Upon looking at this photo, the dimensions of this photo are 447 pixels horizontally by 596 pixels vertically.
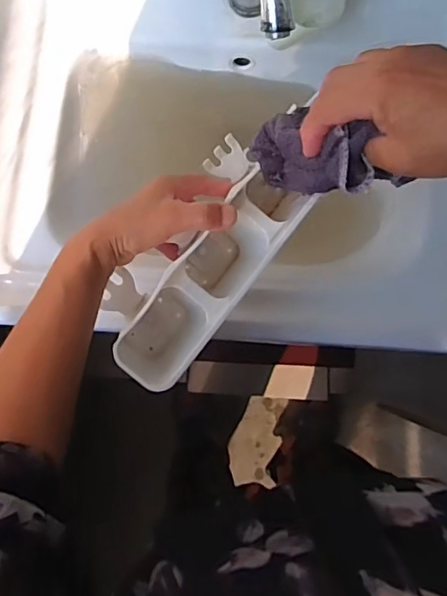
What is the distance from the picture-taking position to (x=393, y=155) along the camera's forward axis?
299 mm

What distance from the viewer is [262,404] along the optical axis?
136.4cm

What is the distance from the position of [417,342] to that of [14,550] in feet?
1.316

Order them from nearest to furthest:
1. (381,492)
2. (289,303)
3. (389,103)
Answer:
(389,103) → (381,492) → (289,303)

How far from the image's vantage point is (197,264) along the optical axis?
0.494 metres

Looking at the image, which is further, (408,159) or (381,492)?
(381,492)

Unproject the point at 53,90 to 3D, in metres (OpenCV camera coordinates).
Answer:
(-0.198, -0.242, 0.568)

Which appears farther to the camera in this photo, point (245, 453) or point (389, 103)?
point (245, 453)

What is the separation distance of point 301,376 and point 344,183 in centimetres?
91.3

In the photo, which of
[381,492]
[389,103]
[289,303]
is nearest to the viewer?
[389,103]

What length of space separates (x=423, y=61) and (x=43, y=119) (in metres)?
0.436

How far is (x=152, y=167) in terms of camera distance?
0.652 metres

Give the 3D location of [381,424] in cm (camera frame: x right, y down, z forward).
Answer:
(38.3, 29.3, 136.5)

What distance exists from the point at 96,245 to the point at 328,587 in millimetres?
249

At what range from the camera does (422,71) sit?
0.273 metres

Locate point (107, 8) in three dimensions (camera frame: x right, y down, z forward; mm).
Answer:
(-143, -357, 586)

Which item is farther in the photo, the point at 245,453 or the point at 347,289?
the point at 245,453

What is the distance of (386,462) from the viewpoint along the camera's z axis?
4.517ft

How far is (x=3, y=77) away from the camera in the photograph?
541mm

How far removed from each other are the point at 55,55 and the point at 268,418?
1.025 m

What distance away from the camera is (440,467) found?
136.5 centimetres

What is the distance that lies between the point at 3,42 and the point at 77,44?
0.284ft

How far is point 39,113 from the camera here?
1.847 feet
